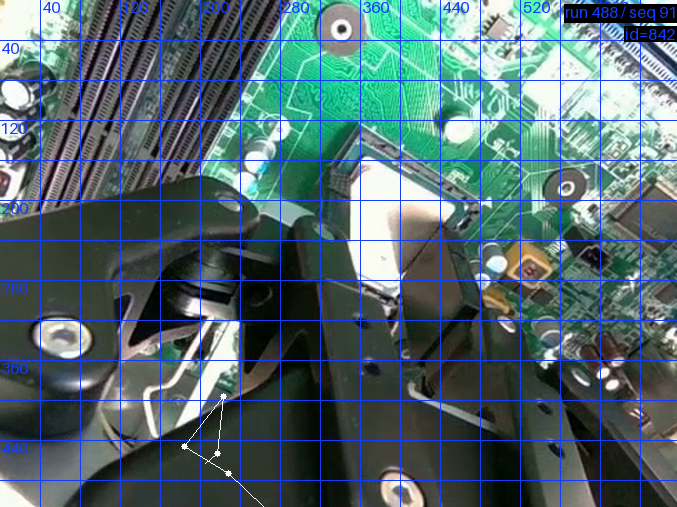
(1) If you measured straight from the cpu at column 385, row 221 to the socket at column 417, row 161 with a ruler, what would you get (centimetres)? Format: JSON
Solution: {"answer_cm": 1.8}
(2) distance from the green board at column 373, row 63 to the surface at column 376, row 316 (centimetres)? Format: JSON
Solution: {"answer_cm": 7.2}
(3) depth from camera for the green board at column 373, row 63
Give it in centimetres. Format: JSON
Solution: {"answer_cm": 13.7}
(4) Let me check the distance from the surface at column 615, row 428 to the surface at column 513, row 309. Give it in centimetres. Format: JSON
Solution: {"answer_cm": 7.4}
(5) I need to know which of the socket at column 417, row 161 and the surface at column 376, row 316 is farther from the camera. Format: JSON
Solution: {"answer": "socket at column 417, row 161"}
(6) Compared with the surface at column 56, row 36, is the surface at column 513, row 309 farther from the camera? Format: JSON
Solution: {"answer": true}
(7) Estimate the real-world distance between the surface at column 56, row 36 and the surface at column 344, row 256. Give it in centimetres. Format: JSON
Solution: {"answer_cm": 8.9}
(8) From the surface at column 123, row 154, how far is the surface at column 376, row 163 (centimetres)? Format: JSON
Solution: {"answer_cm": 6.6}
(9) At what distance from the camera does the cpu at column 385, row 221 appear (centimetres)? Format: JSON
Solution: {"answer_cm": 15.4}
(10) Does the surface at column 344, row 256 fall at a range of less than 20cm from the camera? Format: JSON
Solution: {"answer": true}
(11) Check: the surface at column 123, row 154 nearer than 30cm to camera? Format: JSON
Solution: {"answer": true}
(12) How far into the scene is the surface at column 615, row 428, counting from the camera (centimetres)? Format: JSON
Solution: {"answer_cm": 10.5}
